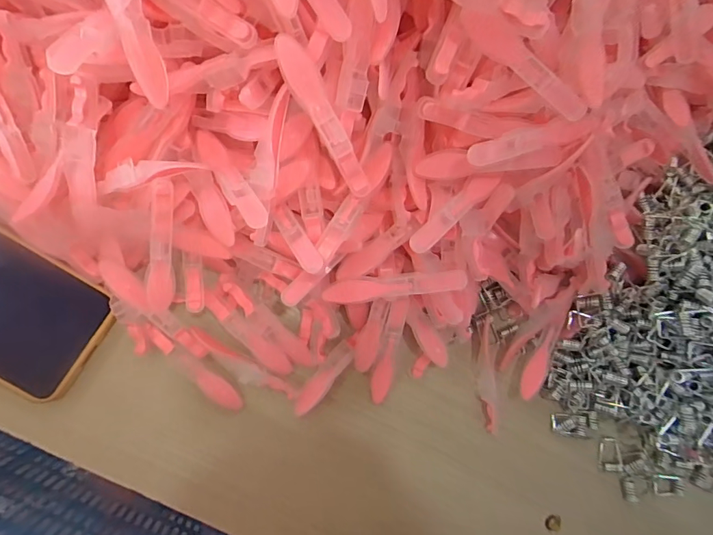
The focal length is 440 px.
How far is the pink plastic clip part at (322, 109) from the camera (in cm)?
20.6
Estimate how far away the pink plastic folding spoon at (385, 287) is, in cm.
24.4
